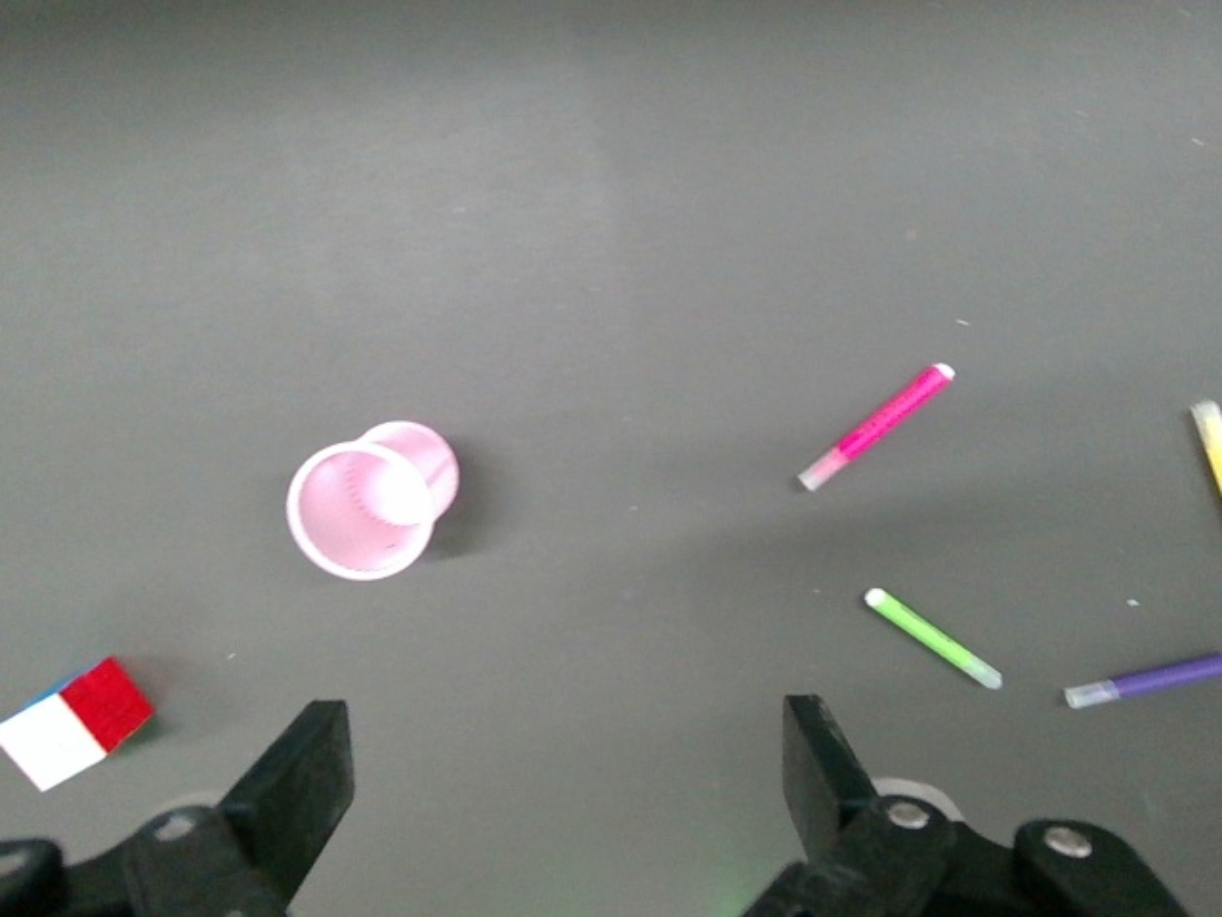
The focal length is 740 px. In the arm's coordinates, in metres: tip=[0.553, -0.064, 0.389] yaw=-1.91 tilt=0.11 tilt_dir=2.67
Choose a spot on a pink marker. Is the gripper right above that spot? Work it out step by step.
Pink marker: pixel (879, 423)
Where the gripper would land: (610, 444)
Error right in the image ~ 0.200 m
Error up in the image ~ 0.012 m
Image right, in the arm's axes = (cos(yaw), sin(yaw)) = (cos(-1.91), sin(-1.91)) = (-0.333, -0.943)
Image up, in the arm's axes = (-sin(yaw), cos(yaw)) = (0.943, -0.333)
Move = error right * image right + error up * image up = 0.200 * (-0.333, -0.943) + 0.012 * (0.943, -0.333) = (-0.055, -0.193) m
Target = tip + move = (0.553, -0.064) + (-0.055, -0.193) = (0.498, -0.257) m
Distance to move = sqrt((-0.055)**2 + (-0.193)**2) = 0.201 m
Lined up (within 0.02 m)? 0.201 >= 0.02, so no
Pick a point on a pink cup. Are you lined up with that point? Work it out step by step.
Pink cup: pixel (365, 507)
Where the gripper would land: (610, 444)
Error right in the image ~ -0.185 m
Error up in the image ~ -0.042 m
Image right, in the arm's axes = (cos(yaw), sin(yaw)) = (cos(-1.91), sin(-1.91)) = (-0.333, -0.943)
Image up, in the arm's axes = (-sin(yaw), cos(yaw)) = (0.943, -0.333)
Move = error right * image right + error up * image up = -0.185 * (-0.333, -0.943) + (-0.042) * (0.943, -0.333) = (0.022, 0.188) m
Target = tip + move = (0.553, -0.064) + (0.022, 0.188) = (0.575, 0.124) m
Distance to move = sqrt(0.022**2 + 0.188**2) = 0.189 m
Lined up (within 0.02 m)? 0.189 >= 0.02, so no
